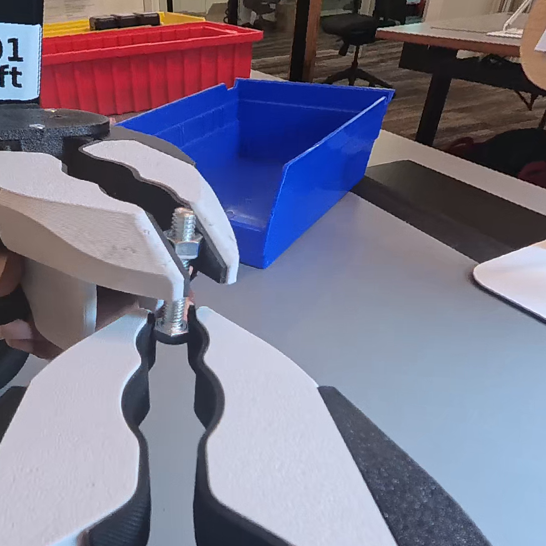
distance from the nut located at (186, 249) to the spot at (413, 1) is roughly 654.3cm
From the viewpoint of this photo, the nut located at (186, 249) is 11.1cm away.
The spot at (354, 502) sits 7.1cm from the camera.
